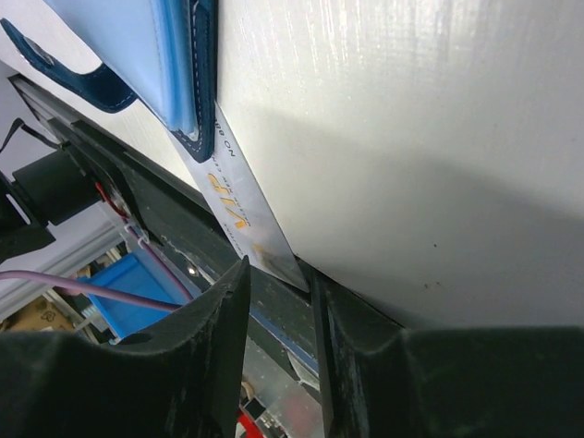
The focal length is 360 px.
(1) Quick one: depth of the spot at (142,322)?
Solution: 676 mm
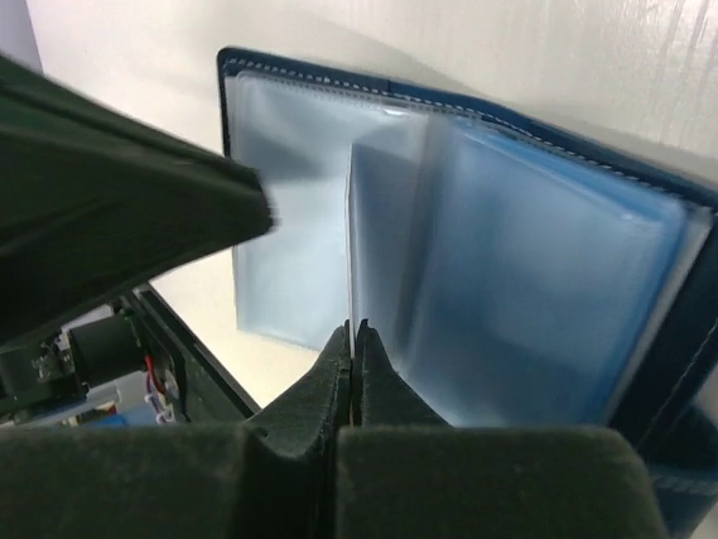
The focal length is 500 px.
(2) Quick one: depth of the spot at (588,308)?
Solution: 102 mm
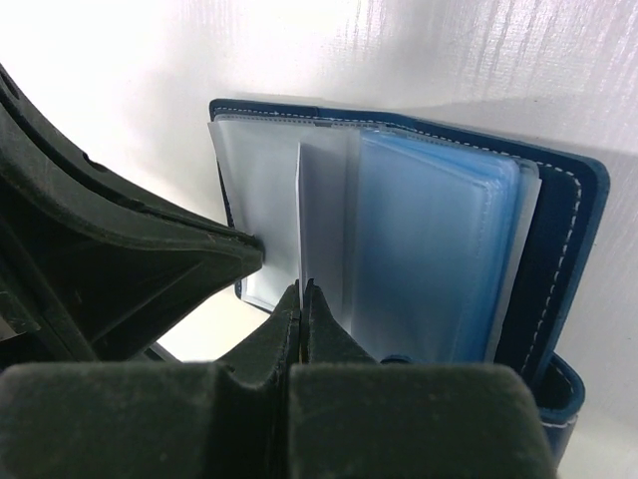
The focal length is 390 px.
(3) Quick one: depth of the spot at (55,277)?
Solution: 113 mm
